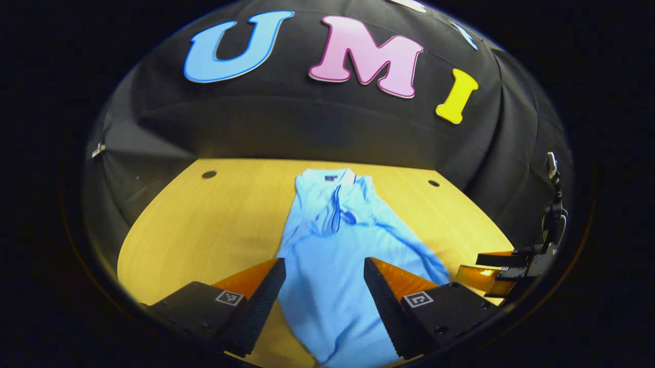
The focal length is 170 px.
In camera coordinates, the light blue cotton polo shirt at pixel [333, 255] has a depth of 10 inches.
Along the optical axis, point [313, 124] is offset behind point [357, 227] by 6 inches.
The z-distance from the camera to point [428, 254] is 10 inches.
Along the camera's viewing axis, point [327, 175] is 19 inches out.
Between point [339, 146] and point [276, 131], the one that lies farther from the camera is point [339, 146].
